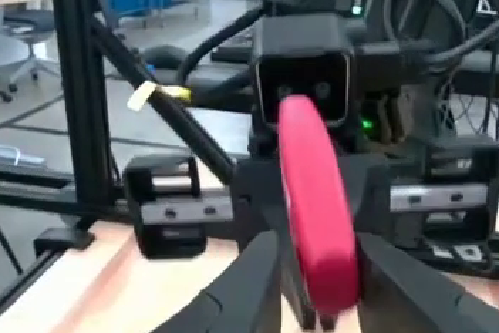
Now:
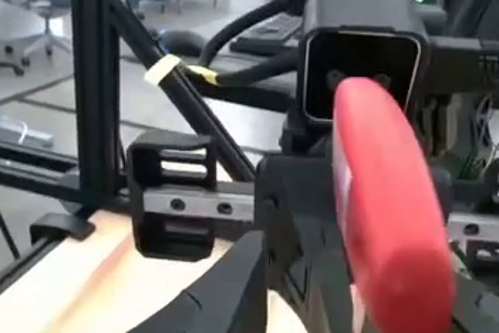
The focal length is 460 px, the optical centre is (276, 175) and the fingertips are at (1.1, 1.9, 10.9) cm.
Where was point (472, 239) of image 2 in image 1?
[417, 207]
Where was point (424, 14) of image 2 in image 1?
[350, 30]
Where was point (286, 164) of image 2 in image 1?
[254, 167]
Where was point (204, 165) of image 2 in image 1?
[188, 177]
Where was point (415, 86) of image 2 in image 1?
[351, 90]
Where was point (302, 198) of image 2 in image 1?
[269, 193]
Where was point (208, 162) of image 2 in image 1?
[191, 174]
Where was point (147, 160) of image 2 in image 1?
[140, 179]
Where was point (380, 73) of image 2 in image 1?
[321, 81]
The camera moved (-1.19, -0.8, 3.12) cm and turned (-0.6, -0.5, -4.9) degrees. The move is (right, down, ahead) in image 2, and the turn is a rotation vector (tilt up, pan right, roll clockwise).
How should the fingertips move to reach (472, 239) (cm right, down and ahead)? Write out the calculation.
In image 1: (417, 207)
Lens distortion: small
Corrected for the turn = (417, 207) rotated by (0.6, 0.5, 4.9) degrees = (418, 214)
Shift in x = 418 - 472 = -54 px
Pixels from centre = 418 - 276 = 142 px
Depth = (focal length * move right - pixels from centre * move ahead) / shift = (460 * (-1.19) - 142 * 3.12) / (-54) = (-547.4 - 443.04) / (-54) = -990.44 / (-54) = 18.3 cm
Right of the camera = (x - centre x) * depth / focal length = (472 - 276) * 18.3 / 460 = 7.8 cm
Down from the camera = (y - centre y) * depth / focal length = (239 - 175) * 18.3 / 460 = 2.5 cm
From the fingertips = (right, down, depth) - fingertips = (7.8, 2.5, 18.3) - (1.1, 1.9, 10.9) = (6.7, 0.6, 7.4) cm
Would the fingertips close on that exact spot? no
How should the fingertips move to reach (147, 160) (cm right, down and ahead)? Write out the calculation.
In image 1: (140, 179)
Lens distortion: small
Corrected for the turn = (140, 179) rotated by (0.6, 0.5, 4.9) degrees = (145, 163)
Shift in y = 163 - 160 = 3 px, too small to triangulate
Estimated depth: about 19.1 cm
Right of the camera = (x - centre x) * depth / focal length = (147 - 276) * 19.1 / 460 = -5.4 cm
Down from the camera = (y - centre y) * depth / focal length = (160 - 175) * 19.1 / 460 = -0.6 cm
From the fingertips = (right, down, depth) - fingertips = (-5.4, -0.6, 19.1) - (1.1, 1.9, 10.9) = (-6.5, -2.5, 8.2) cm
Would the fingertips close on that exact spot? no
